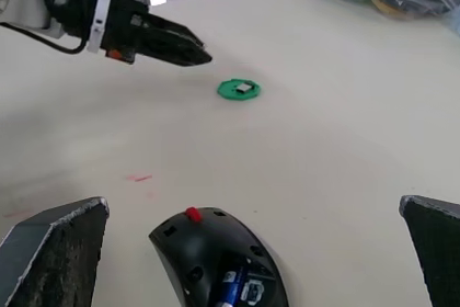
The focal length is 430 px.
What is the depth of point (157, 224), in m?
0.304
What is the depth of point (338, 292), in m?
0.251
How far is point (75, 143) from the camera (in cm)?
38.9
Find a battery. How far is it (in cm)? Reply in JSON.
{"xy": [231, 284], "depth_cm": 22.8}
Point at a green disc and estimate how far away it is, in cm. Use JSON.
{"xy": [237, 88], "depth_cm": 46.1}
